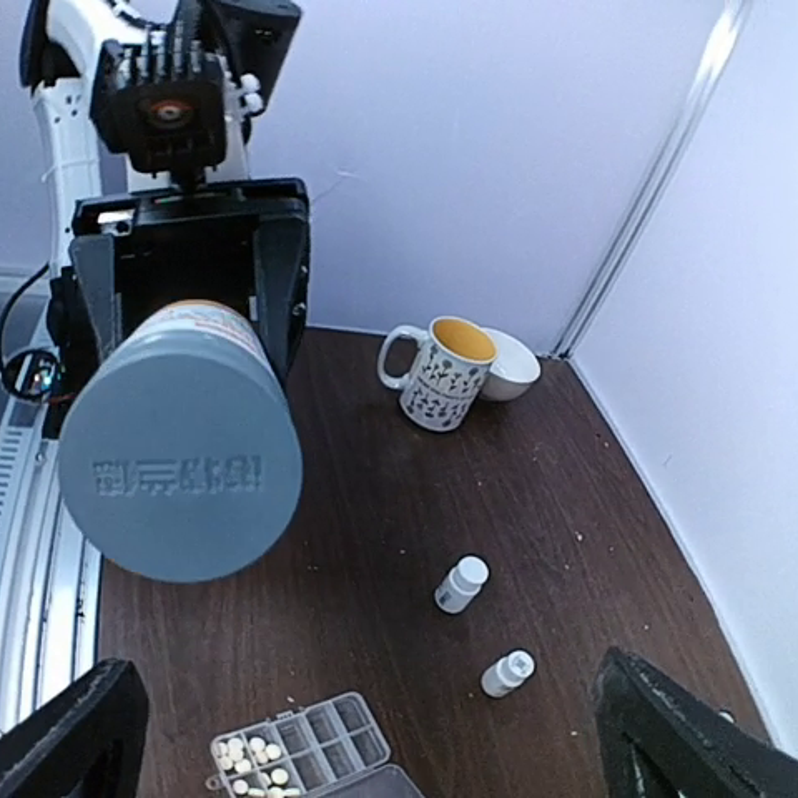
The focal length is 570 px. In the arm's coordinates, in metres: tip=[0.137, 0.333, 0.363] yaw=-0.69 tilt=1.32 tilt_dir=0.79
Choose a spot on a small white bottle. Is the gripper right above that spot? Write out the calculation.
Small white bottle: at (466, 577)
Where the gripper would land: below the image
Error right in the image ≈ 0.185 m
Error up in the image ≈ 0.233 m
Image right, in the arm's axes = (cos(yaw), sin(yaw)) = (cos(-0.69), sin(-0.69)) = (0.771, -0.637)
Image up, in the arm's axes = (-sin(yaw), cos(yaw)) = (0.637, 0.771)
Move = error right * image right + error up * image up = 0.185 * (0.771, -0.637) + 0.233 * (0.637, 0.771) = (0.291, 0.062) m
Target = tip + move = (0.137, 0.333) + (0.291, 0.062) = (0.428, 0.395) m
Distance to move = sqrt(0.291^2 + 0.062^2) = 0.298 m
Lined up (within 0.02 m)? 0.298 >= 0.02, so no
